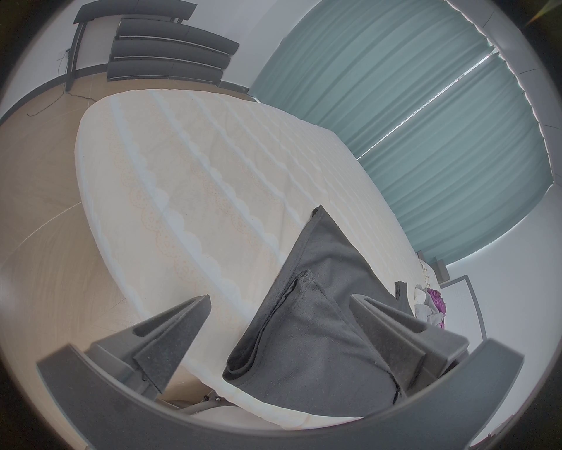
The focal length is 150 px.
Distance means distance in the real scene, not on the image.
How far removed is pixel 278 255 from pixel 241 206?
0.08 metres

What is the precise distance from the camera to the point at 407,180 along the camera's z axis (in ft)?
3.78

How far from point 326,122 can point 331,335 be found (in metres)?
1.82

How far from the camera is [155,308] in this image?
0.298 ft

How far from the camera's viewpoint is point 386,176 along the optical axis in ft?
4.11

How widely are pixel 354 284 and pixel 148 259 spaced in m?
0.30

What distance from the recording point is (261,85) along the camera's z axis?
1.57 metres

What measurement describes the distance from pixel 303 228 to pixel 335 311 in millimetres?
131

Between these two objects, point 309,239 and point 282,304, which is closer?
point 282,304

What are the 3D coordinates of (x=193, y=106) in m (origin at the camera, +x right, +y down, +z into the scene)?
(-0.161, -0.222, 0.215)

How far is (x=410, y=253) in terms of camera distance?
92.9 centimetres

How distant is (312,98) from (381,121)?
30.71 inches

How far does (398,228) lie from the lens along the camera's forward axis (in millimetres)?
942

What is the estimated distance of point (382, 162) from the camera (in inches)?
48.63

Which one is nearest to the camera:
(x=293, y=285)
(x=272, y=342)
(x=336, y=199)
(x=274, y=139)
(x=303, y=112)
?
(x=272, y=342)

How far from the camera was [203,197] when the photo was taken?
160mm

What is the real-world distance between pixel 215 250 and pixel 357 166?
1092 mm

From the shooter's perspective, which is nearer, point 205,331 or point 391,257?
point 205,331

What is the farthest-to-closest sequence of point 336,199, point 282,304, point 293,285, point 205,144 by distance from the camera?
point 336,199 → point 205,144 → point 293,285 → point 282,304

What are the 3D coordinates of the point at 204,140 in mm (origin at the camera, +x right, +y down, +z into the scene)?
(-114, -128, 199)

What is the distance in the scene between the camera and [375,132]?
3.910 feet

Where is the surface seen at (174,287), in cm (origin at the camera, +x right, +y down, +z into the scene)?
(-8.8, 5.2, 10.7)

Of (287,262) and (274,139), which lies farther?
(274,139)
